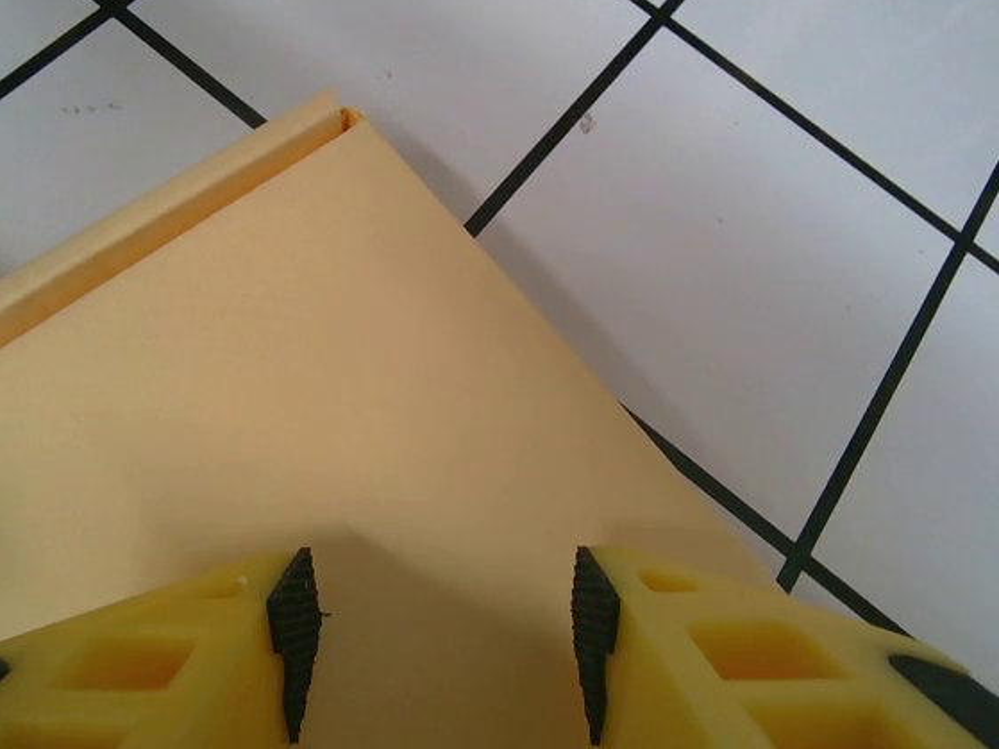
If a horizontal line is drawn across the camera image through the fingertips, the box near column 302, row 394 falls above it.
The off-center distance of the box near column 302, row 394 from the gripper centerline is 2.0 cm left.
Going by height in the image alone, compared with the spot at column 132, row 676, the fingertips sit higher.
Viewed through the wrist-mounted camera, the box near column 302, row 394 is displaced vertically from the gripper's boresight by 1.7 cm up.
